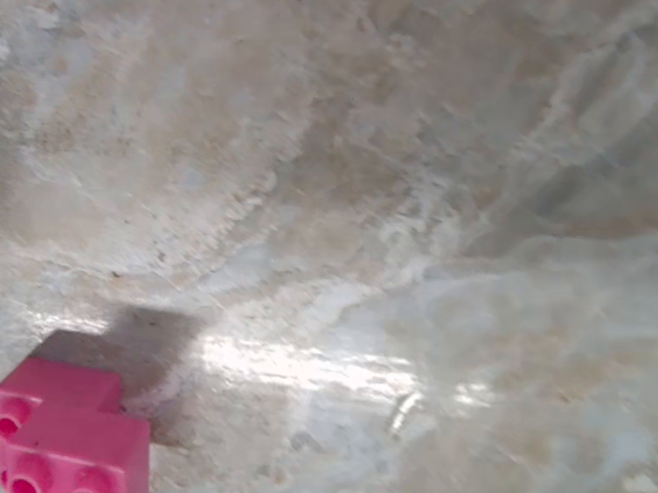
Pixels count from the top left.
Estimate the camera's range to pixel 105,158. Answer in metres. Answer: 0.148m
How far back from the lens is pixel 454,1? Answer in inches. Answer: 5.3in
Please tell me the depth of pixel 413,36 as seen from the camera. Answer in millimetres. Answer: 137mm
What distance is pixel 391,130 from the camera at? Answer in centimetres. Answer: 14.3cm
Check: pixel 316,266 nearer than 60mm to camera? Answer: no
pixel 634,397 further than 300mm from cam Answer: no
